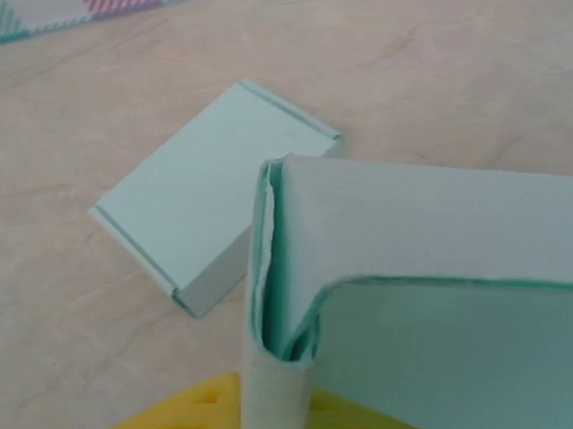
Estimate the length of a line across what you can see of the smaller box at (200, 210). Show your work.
Real span ≈ 15.2 cm
Endpoints: (143, 266), (302, 112)
Span in pixels = √((302 − 143)² + (266 − 112)²) = 221 px
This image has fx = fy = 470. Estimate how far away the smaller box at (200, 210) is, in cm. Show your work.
Depth = focal length × real span ÷ span in pixels = 470 × 15.2 ÷ 221 = 32.3 cm
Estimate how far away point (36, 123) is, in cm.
46.0
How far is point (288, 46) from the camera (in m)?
0.43
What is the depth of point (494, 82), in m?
0.36
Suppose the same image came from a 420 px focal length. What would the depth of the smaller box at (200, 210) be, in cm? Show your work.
Depth = focal length × real span ÷ span in pixels = 420 × 15.2 ÷ 221 = 28.9 cm
